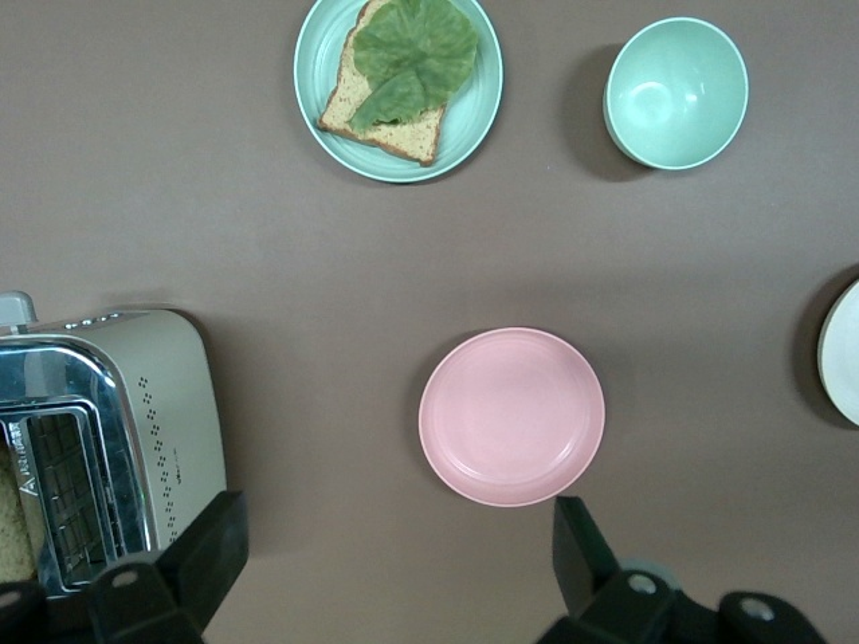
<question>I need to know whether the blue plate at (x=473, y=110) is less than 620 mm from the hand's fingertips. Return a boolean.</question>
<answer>true</answer>
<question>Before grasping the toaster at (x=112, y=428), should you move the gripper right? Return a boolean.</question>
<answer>false</answer>
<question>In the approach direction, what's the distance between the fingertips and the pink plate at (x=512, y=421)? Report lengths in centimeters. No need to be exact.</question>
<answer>40 cm</answer>
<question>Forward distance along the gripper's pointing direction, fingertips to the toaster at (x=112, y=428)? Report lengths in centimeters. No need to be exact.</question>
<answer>21 cm</answer>
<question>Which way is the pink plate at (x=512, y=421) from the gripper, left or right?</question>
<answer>right</answer>
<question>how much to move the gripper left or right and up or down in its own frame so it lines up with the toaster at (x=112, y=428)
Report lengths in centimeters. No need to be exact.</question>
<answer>left: 23 cm and down: 3 cm</answer>
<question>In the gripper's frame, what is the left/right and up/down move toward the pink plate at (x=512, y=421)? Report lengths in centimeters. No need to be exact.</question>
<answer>right: 10 cm and down: 8 cm</answer>
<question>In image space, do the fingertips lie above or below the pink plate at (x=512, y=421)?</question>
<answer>below</answer>
